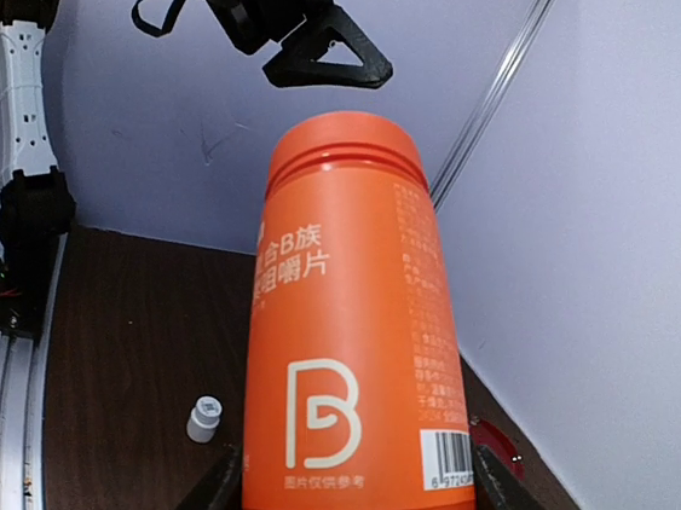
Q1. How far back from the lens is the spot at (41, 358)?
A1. 35.4 centimeters

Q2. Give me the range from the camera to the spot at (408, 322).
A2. 8.2 centimeters

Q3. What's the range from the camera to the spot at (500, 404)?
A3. 69.0 centimeters

